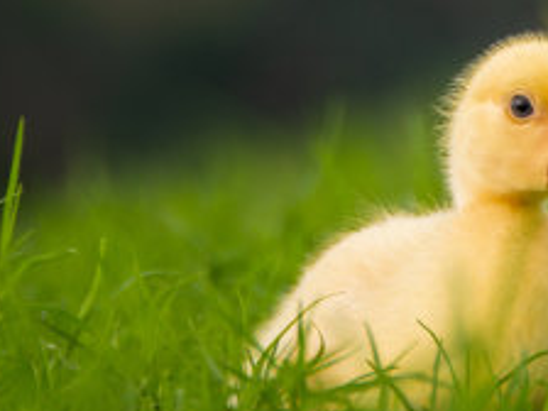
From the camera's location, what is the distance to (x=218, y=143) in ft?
20.6

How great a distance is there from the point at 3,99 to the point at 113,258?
57.8ft

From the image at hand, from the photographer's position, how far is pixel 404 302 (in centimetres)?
248

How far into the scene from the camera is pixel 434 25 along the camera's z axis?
80.1 ft

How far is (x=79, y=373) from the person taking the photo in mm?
2320

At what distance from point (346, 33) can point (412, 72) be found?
2.02 m

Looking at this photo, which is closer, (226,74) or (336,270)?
(336,270)

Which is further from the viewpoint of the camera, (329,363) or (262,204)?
(262,204)

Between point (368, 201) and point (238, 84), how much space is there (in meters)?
19.8

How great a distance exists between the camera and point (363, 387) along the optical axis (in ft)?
7.39

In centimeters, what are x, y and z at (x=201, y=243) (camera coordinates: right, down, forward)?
(-19, 10, 383)

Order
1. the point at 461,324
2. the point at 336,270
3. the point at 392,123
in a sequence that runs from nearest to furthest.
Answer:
the point at 461,324 → the point at 336,270 → the point at 392,123

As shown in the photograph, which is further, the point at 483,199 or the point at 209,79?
the point at 209,79

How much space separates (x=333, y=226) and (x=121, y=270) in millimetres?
572

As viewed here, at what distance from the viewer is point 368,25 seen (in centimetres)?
2423

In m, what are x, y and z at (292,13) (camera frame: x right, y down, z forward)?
(0.31, -3.27, 23.96)

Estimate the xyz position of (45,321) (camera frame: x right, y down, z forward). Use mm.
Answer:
(-399, 202, 2506)

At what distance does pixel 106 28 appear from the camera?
873 inches

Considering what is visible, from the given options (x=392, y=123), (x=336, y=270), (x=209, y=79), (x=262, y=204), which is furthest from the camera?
(x=209, y=79)

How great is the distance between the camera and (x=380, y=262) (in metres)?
2.63

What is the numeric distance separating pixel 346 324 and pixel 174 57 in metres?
20.3

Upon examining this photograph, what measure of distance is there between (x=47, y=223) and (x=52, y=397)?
289 cm

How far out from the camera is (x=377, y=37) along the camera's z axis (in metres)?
24.2
